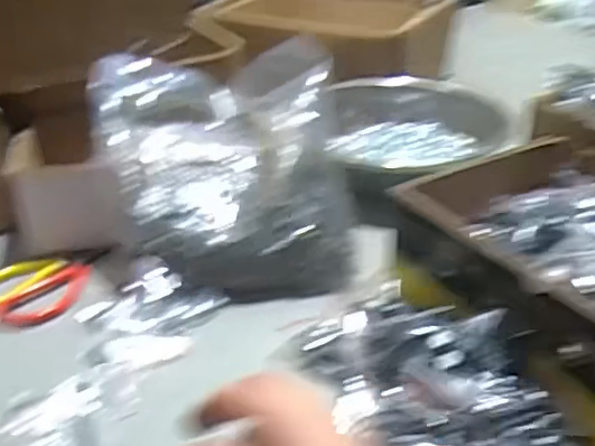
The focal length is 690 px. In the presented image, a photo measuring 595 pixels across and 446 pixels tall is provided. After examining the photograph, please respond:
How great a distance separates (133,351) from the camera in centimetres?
55.3

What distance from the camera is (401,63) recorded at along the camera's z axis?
91.9 centimetres

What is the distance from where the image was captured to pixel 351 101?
0.797 metres

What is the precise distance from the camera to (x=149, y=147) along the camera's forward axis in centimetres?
64.5

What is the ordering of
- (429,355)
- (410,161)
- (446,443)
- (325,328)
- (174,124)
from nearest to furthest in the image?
(446,443), (429,355), (325,328), (174,124), (410,161)

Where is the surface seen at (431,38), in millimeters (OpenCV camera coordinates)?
(183, -253, 957)

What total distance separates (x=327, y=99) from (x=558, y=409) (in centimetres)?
35.9

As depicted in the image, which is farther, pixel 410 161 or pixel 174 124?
pixel 410 161

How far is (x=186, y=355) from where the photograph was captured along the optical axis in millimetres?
541

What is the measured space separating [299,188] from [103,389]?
25.0 centimetres

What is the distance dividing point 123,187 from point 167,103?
0.114 metres

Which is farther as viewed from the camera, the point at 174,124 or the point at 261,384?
the point at 174,124

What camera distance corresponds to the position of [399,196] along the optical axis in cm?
57.2

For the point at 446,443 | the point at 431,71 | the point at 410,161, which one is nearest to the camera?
the point at 446,443

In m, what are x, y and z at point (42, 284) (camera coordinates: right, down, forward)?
(-0.241, 0.058, 0.636)

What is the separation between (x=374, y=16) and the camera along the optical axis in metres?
1.071

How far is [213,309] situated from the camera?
59.2 cm

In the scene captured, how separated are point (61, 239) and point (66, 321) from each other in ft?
0.317

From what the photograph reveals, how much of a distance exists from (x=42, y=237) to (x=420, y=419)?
0.397m

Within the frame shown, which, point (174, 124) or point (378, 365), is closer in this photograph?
point (378, 365)

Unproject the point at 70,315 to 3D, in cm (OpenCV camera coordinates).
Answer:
(-20.2, 8.2, 59.9)

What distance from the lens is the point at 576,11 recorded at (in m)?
1.351

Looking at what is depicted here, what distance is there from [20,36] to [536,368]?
0.573 meters
